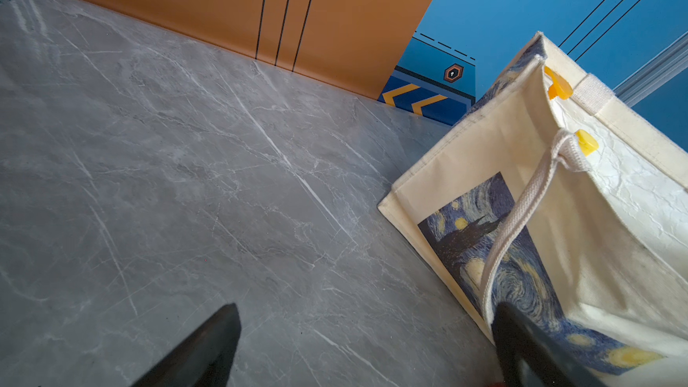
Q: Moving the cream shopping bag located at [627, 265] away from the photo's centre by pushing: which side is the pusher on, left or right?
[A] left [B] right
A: A
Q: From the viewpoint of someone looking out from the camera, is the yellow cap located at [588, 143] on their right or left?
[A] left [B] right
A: B
